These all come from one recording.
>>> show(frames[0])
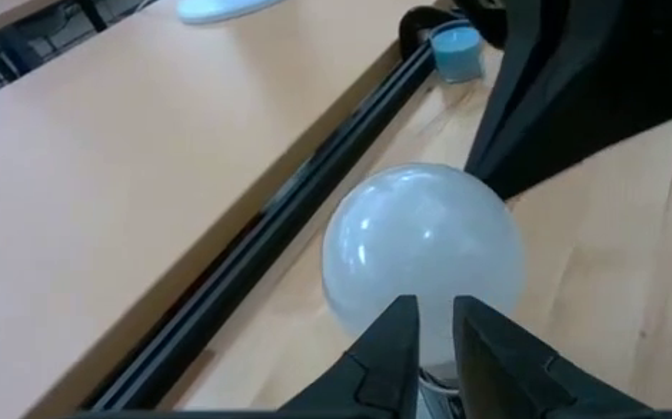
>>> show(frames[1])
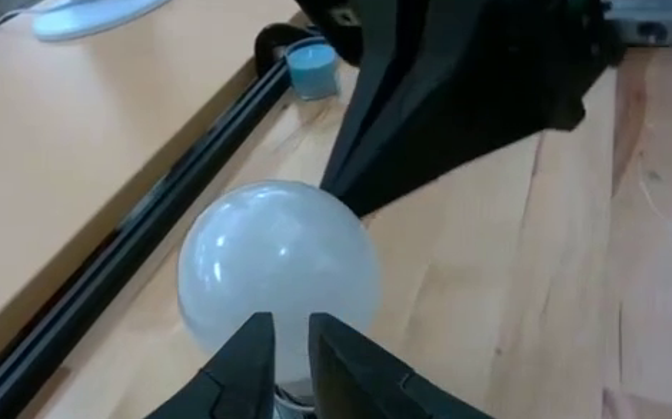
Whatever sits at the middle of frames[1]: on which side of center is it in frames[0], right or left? Right.
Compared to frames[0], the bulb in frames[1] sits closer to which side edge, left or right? Left.
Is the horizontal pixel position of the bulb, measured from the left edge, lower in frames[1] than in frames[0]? Yes.
